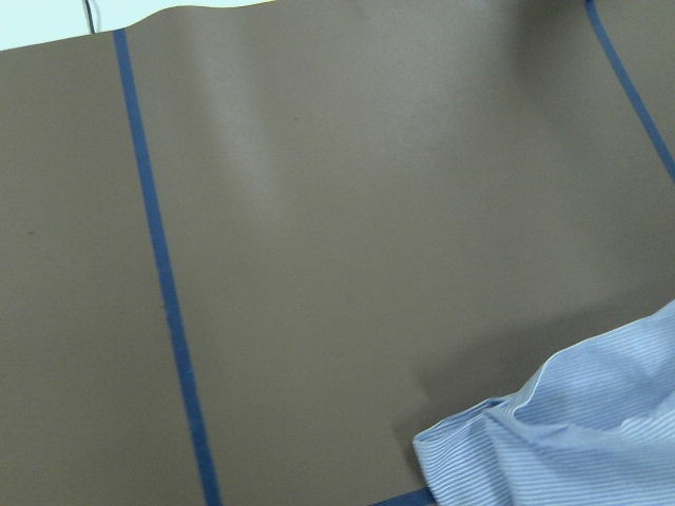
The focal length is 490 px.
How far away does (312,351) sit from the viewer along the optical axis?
1.067 feet

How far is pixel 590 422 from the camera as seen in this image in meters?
0.317

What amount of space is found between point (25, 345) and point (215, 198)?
0.157 metres

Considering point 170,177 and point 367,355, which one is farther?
point 170,177

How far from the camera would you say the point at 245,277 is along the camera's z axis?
33.9 cm

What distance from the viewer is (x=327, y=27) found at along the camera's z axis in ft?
1.330

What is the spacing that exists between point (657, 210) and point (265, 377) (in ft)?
1.033

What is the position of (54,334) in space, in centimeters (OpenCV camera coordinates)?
(-18.7, 5.2, 32.3)

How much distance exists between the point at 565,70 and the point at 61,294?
0.423m

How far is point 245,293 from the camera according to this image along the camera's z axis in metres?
0.335

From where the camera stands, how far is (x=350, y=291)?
1.112 ft

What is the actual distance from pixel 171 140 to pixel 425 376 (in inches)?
9.88

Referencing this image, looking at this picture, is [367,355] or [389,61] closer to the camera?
[367,355]

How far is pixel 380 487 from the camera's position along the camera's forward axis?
0.303 metres

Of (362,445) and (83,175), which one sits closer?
(362,445)

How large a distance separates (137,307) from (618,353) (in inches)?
12.83

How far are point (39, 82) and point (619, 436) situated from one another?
48.5 centimetres

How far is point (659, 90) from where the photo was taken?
15.94 inches

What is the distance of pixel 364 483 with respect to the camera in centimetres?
30.3

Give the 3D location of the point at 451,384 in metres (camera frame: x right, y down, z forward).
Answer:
(0.075, 0.085, 0.324)

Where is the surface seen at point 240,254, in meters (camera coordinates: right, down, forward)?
(-0.068, -0.001, 0.343)

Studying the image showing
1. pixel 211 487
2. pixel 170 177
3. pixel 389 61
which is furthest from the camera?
pixel 389 61

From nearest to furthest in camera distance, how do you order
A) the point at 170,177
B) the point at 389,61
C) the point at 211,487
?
the point at 211,487 < the point at 170,177 < the point at 389,61
